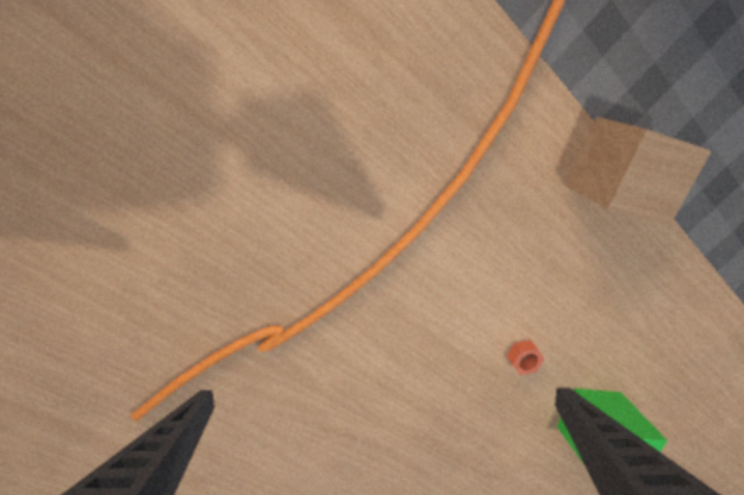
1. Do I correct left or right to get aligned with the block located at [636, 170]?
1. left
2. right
2. right
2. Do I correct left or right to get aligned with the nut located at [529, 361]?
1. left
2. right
2. right
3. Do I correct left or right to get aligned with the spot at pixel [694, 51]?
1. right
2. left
1. right
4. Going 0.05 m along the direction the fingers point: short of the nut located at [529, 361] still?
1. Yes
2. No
1. Yes
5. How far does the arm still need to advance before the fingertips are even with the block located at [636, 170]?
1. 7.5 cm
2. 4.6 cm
1. 7.5 cm
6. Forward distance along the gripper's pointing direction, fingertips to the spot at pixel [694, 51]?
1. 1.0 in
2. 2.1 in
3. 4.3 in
3. 4.3 in
